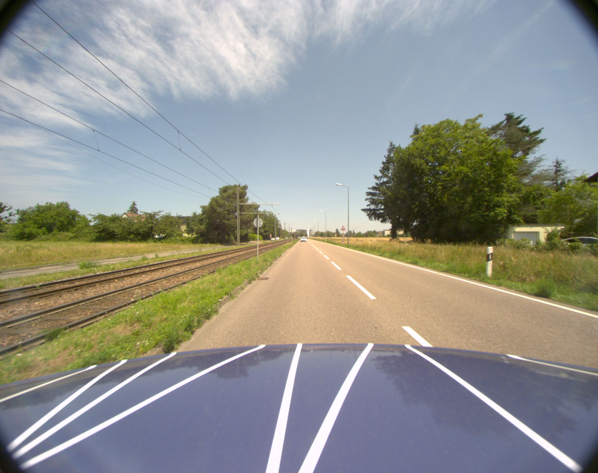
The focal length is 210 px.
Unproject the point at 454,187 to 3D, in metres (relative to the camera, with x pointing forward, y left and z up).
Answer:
(26.92, -19.75, 6.60)

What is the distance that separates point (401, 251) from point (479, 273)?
804 centimetres

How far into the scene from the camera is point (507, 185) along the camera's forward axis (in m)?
21.6

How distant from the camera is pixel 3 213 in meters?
57.5

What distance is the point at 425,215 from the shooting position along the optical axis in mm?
28368

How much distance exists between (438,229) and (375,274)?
27138mm

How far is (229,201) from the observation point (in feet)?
155

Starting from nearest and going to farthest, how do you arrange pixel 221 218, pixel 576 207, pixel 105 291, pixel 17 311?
pixel 17 311, pixel 105 291, pixel 576 207, pixel 221 218

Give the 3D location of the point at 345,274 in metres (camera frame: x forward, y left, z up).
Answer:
(9.04, -1.94, -1.52)

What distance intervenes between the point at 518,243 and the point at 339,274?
20.6 meters

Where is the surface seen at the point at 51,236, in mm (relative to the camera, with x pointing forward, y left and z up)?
(50218, 59535, 453)

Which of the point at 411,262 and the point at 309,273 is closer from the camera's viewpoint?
the point at 309,273

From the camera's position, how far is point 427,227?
2921cm

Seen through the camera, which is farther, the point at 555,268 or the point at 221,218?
the point at 221,218

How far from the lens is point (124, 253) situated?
21.1 metres

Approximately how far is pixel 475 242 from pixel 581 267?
20692 millimetres

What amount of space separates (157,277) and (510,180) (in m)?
31.1

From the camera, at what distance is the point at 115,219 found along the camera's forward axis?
49.7 metres

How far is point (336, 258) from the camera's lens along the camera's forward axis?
49.5ft

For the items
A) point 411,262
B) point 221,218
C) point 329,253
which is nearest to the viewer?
point 411,262

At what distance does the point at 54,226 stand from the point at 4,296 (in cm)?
7874

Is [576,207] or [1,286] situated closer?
[1,286]

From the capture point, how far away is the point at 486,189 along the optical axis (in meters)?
25.1
